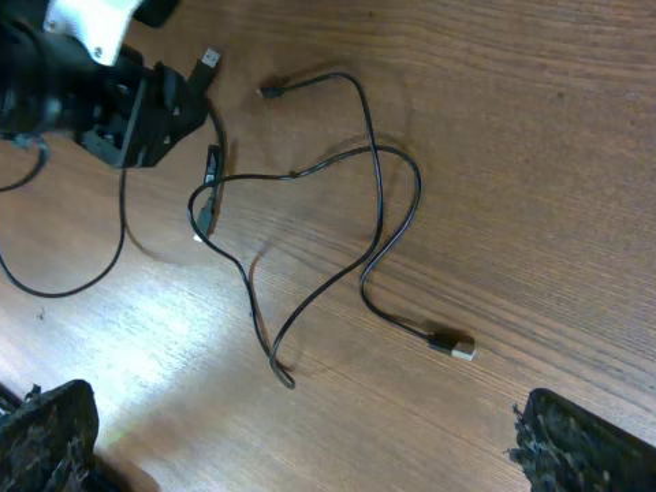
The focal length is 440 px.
[request] Using depth, how far is the spot at 81,376 from the spot at 536,422? In cm, please. Leave out the unit.
[reply] 53.6
[request] Using depth, how far is the spot at 36,451 from the spot at 612,429? In cm, please. Leave out the unit.
[reply] 9.7
[request] Using depth, how far is the spot at 544,49 from the spot at 597,131? In cm, please. Leave out the unit.
[reply] 5.8
[request] Can you tell how far the spot at 81,376 is from the camera? In cm, please. Leave out the unit.
[reply] 50.0
